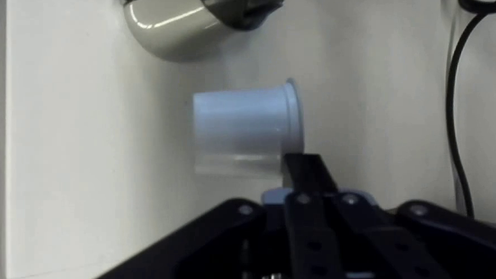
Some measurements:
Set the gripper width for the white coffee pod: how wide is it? That'd be about 0.046 meters.
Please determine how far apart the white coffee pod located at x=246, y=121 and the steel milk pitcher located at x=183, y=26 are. They're about 0.114 meters apart.
